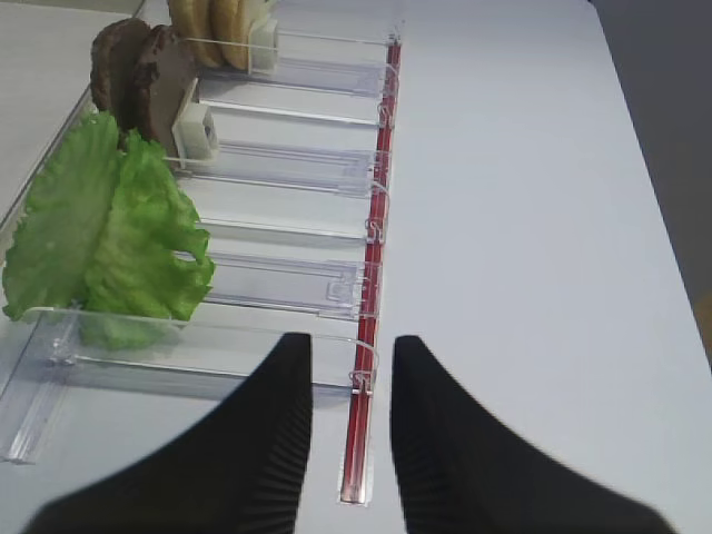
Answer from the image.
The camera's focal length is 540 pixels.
> Alignment to the red strip at (x=357, y=439), two components please: lateral and vertical.
Right by 0.0cm, down by 12.7cm.
> How far past the fingertips, in the pointing direction, is the red strip at (x=357, y=439)?
Approx. 12.1cm.
